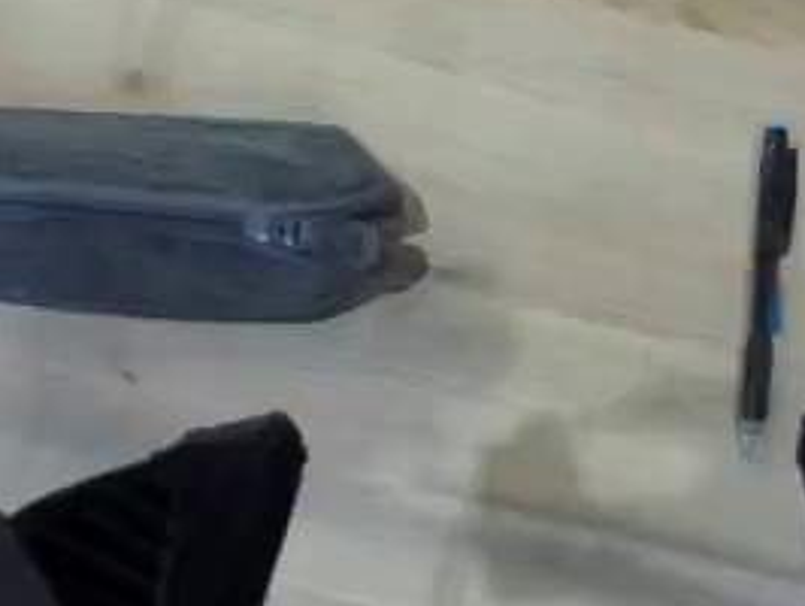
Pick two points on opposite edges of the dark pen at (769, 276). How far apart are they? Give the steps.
Physical size ≈ 14.4 cm
Opposite edges: (752, 459), (783, 127)
Size in the image = √((783 - 752)² + (459 - 127)²) = 333 px
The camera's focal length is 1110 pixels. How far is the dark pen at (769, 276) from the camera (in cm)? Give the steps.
Distance from the camera = focal length × physical size / size in the image = 1110 × 14.4 / 333 = 48.0 cm
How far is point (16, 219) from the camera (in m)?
0.397
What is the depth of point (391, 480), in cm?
48.2
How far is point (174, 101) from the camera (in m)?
0.488
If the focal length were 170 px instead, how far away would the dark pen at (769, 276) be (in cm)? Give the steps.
Distance from the camera = focal length × physical size / size in the image = 170 × 14.4 / 333 = 7.4 cm
